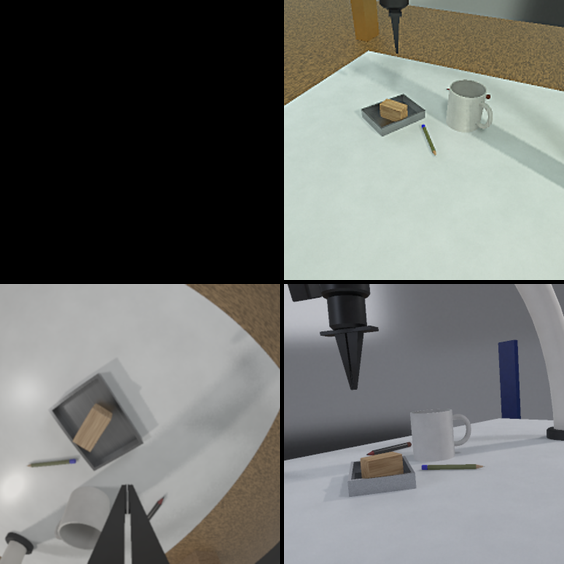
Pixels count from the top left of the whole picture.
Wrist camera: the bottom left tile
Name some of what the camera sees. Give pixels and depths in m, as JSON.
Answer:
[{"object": "marker", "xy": [155, 509], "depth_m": 0.308}, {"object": "block", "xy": [93, 427], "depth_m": 0.220}, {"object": "mug", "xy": [86, 512], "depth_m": 0.229}, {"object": "pencil", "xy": [52, 463], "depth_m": 0.262}, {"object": "tray", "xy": [114, 433], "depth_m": 0.263}]

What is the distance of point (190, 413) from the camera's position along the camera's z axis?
10.63 inches

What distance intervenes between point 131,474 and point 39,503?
0.212 m

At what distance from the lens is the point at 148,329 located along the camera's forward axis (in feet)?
0.742

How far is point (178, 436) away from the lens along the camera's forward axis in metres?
0.279

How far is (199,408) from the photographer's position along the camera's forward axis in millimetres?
269

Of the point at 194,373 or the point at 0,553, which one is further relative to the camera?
the point at 0,553

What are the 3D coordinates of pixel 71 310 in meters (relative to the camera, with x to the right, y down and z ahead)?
(-0.098, -0.169, 0.204)

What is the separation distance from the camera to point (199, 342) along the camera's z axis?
23.9 centimetres

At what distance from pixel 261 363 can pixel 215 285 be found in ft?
4.139

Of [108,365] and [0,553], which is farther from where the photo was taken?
[0,553]

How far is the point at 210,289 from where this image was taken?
0.981 m

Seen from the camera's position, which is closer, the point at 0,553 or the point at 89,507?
the point at 89,507

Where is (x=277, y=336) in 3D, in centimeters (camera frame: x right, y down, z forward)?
(131.0, -80.6, 112.7)

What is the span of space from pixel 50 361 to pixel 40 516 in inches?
12.84

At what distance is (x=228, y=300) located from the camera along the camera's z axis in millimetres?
1015

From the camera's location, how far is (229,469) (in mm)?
314

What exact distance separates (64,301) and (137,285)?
0.113 metres
